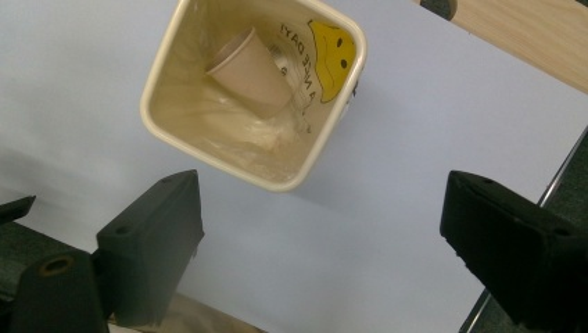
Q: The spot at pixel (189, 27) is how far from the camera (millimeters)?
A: roughly 264 millimeters
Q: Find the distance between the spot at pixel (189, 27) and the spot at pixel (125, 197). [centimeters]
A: roughly 26.2 centimeters
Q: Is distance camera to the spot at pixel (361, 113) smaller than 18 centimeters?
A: no
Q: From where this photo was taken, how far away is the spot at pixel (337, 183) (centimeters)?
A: roughly 41.1 centimeters
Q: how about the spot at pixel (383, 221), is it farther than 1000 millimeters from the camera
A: no
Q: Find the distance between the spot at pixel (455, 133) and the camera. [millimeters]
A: roughly 402 millimeters
